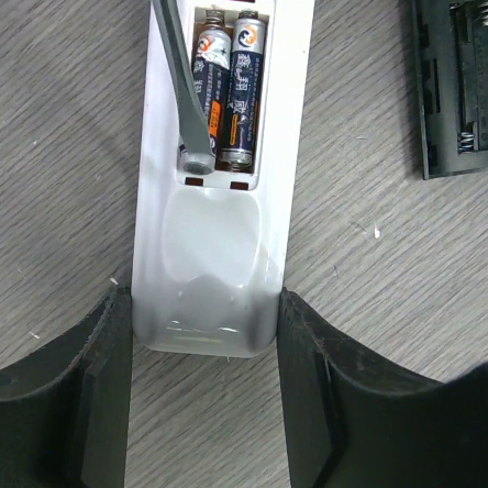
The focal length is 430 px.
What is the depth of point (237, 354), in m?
0.14
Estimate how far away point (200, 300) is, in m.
0.14
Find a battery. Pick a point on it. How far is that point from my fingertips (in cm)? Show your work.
Where the fingertips would meet: pixel (207, 302), depth: about 14.9 cm
Battery: pixel (250, 30), depth: about 12.5 cm
Forward = object depth - fingertip depth = 12.5 - 14.9 = -2.4 cm
Right of the fingertips: about 1.3 cm
Down from the fingertips: about -8.2 cm
Total distance = sqrt(forward^2 + right^2 + down^2) = sqrt((-2.4)^2 + 1.3^2 + (-8.2)^2) = 8.6 cm
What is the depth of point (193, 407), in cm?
15.8
